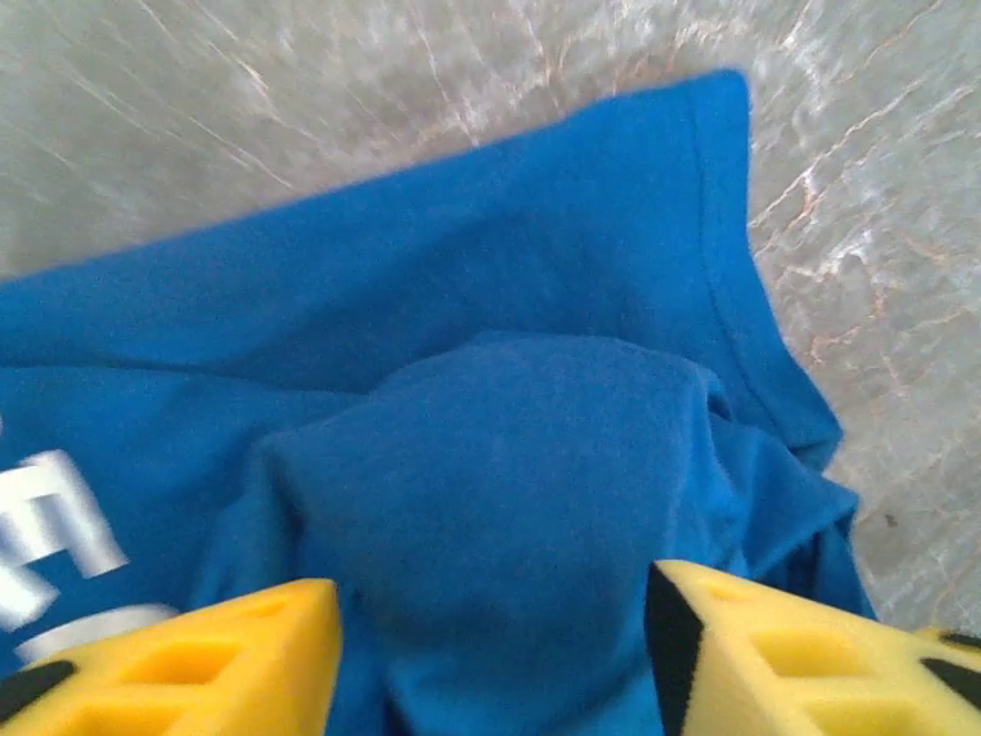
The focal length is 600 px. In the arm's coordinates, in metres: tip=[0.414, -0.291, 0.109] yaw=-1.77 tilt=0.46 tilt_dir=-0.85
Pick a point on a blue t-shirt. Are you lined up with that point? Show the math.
Blue t-shirt: at (506, 460)
Spot straight below the gripper: (480, 576)
Error right in the picture ≈ 0.008 m
Error up in the picture ≈ 0.016 m
Picture right, in the arm's axes = (cos(yaw), sin(yaw)) = (cos(-1.77), sin(-1.77)) = (-0.198, -0.980)
Picture up, in the arm's axes = (-sin(yaw), cos(yaw)) = (0.980, -0.198)
Move = error right × picture right + error up × picture up = 0.008 × (-0.198, -0.980) + 0.016 × (0.980, -0.198) = (0.014, -0.011) m
Goal = tip + move = (0.414, -0.291) + (0.014, -0.011) = (0.428, -0.302) m
Length of the move = √(0.014² + (-0.011)²) = 0.018 m
Lined up (within 0.02 m)? 0.018 < 0.02, so yes
